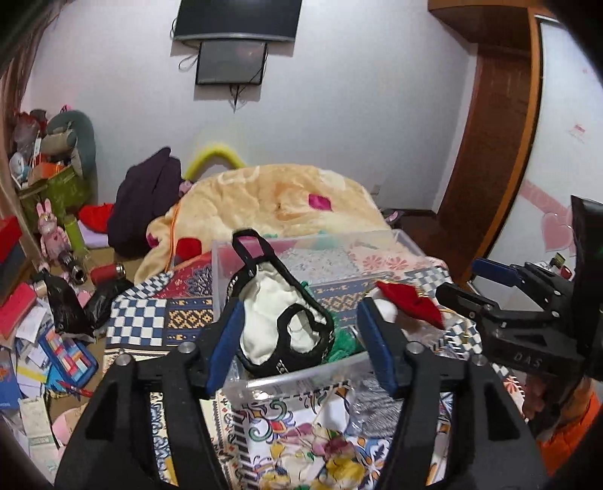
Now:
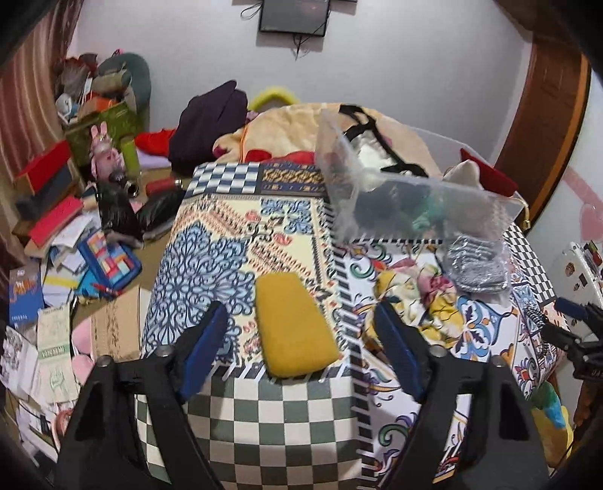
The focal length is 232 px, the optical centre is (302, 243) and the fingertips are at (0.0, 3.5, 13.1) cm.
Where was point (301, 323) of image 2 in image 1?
out of view
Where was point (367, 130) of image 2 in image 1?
[265, 262]
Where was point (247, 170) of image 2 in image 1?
[154, 313]
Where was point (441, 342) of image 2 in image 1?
out of view
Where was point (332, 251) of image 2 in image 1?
[231, 416]
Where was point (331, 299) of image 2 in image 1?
[232, 461]
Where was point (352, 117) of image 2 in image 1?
[243, 252]
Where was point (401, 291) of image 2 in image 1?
[292, 460]
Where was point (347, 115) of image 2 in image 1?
[237, 251]
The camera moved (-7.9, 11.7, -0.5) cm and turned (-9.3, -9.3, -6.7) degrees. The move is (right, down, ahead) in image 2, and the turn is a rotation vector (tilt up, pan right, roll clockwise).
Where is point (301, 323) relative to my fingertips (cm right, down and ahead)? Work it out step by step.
Same point in image 1: out of view, so can't triangulate
Depth by eye ≈ 12.2 cm
Right of the camera ≈ 0.0 cm
Down from the camera ≈ 4.4 cm
From the fingertips = (right, down, depth) - fingertips = (0.0, 4.4, 12.2) - (0.0, 3.5, 13.1) = (0.0, 0.9, -0.9) cm
Is that point where the fingertips would close? yes
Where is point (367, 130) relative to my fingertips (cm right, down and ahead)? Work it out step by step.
Same point in image 1: (265, 262)
Lens distortion: too large to triangulate
Depth by eye ≈ 25.5 cm
Right of the camera ≈ 8.1 cm
Down from the camera ≈ -14.0 cm
From the fingertips = (right, down, depth) - fingertips = (8.1, -14.0, 25.5) - (0.0, 3.5, 13.1) = (8.1, -17.5, 12.4) cm
Is that point where the fingertips would close? no
